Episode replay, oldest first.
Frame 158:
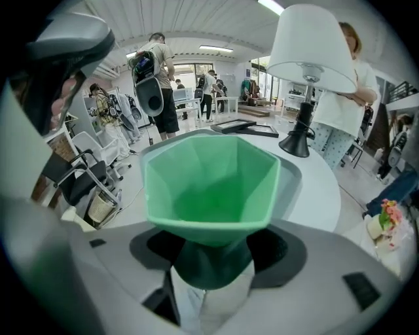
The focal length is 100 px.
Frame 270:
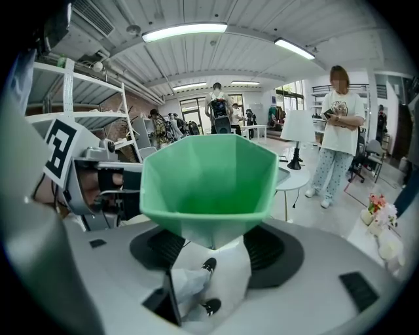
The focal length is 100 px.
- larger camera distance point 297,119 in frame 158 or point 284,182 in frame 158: Point 297,119 in frame 158
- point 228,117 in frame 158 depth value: 3.2 m
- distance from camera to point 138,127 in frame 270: 1.9 m
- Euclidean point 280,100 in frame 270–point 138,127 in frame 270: 6.5 m
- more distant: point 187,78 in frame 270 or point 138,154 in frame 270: Point 187,78 in frame 270
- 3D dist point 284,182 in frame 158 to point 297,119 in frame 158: 0.2 m
